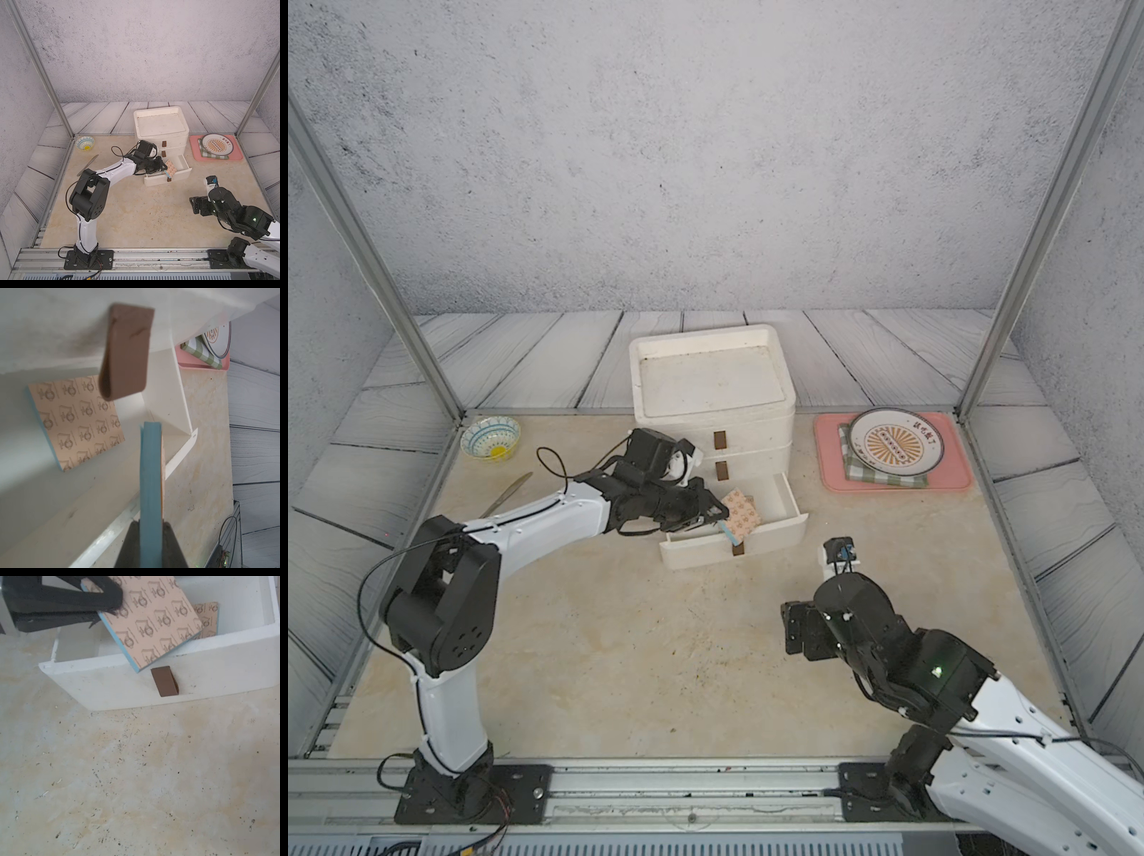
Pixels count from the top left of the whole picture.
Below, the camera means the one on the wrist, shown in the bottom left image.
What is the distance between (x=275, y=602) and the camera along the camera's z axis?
0.231 metres

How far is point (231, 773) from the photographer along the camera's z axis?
9.75 inches

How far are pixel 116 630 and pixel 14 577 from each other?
70 millimetres

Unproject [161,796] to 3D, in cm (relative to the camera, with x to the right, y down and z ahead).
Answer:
(2.4, 8.1, 27.2)

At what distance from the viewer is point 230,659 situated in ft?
0.782

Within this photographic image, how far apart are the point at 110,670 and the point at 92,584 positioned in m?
0.071

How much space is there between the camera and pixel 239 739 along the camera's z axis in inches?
10.16

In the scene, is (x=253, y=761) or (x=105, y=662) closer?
(x=253, y=761)

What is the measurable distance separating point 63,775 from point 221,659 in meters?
0.229

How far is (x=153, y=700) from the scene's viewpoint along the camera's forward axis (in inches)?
12.42

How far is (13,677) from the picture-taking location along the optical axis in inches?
18.00

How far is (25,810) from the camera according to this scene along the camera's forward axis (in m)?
0.342

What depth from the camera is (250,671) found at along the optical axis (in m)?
0.248

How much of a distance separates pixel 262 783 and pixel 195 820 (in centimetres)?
7.6

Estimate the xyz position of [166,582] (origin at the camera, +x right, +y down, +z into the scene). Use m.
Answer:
(0.028, -0.113, 0.250)

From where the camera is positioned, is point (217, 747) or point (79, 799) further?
point (79, 799)

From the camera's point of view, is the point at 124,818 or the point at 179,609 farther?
the point at 124,818
